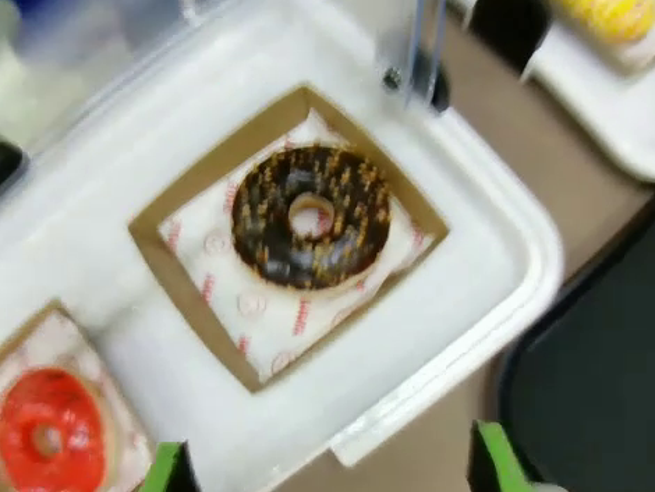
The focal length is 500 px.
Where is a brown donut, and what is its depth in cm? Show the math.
Location: (337, 180)
Opposite edges: (232, 218), (390, 218)
Span in the image = 390 - 232 = 158 px
True span ~ 8.9 cm
Depth = focal length * true span / span in the image = 500 * 8.9 / 158 = 28.2 cm
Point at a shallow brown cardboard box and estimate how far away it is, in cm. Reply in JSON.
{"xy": [287, 112], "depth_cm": 29.8}
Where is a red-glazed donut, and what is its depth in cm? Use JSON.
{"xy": [49, 421], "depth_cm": 27.9}
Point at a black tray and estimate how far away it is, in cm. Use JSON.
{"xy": [616, 390], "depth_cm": 27.4}
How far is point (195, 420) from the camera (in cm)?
30.1
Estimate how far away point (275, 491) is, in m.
0.295
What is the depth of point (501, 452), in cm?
11.7
